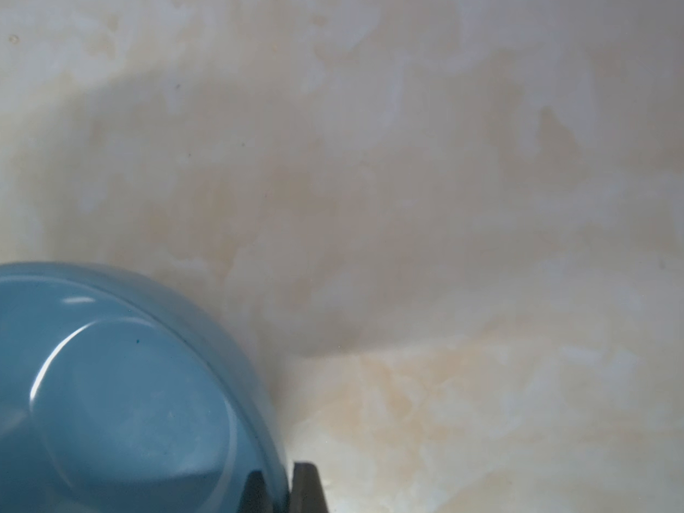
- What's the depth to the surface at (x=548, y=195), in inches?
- Approximately 5 in.
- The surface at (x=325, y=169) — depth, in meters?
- It's about 0.12 m away.
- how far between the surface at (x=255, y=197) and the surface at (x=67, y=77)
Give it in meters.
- Approximately 0.08 m.
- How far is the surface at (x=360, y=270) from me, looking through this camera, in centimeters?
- Close to 12 cm.
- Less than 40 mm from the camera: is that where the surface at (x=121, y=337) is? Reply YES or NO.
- NO.
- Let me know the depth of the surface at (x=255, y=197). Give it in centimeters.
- 12 cm from the camera.
